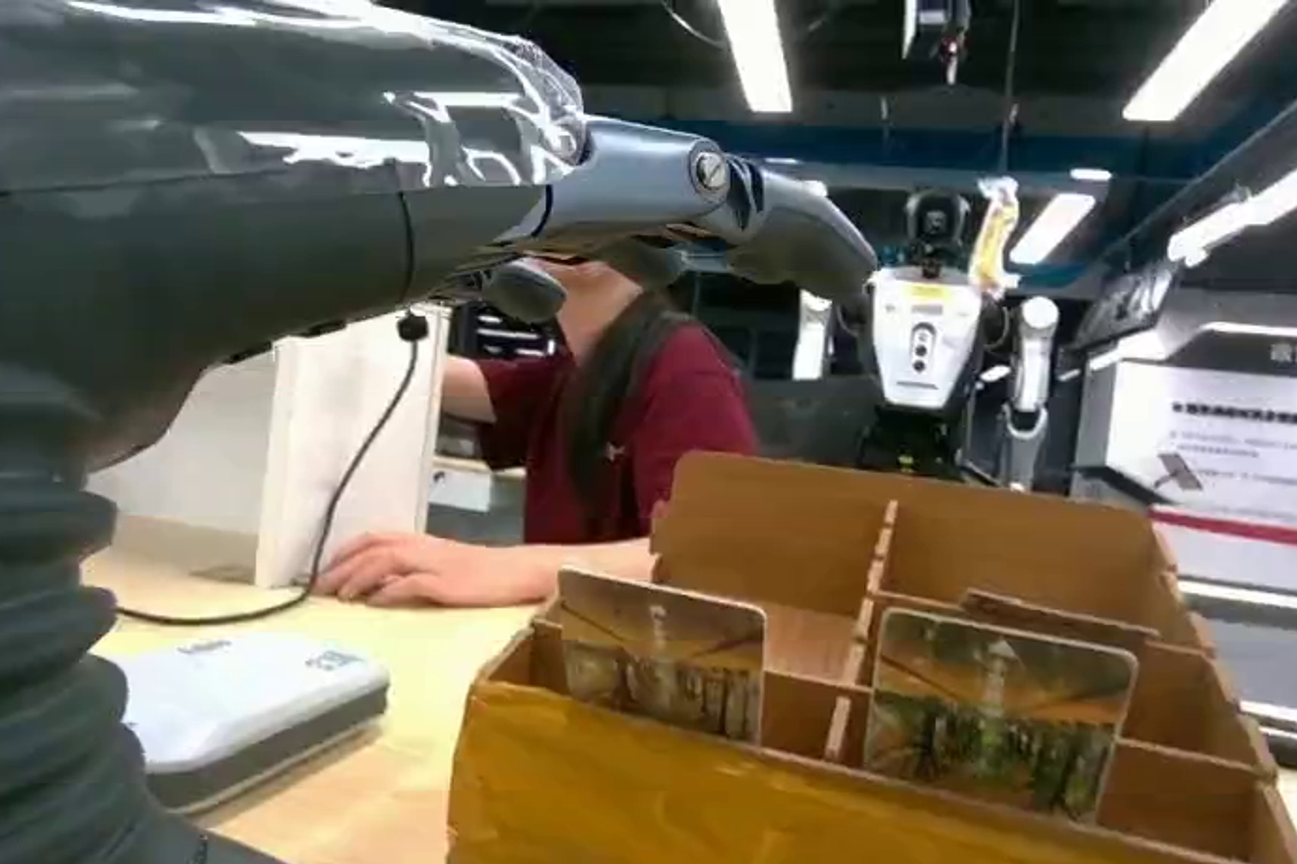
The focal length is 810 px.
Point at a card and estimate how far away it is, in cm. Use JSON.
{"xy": [998, 710], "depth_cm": 19.5}
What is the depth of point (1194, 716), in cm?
24.6
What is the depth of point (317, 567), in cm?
61.0
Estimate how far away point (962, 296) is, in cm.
201.5
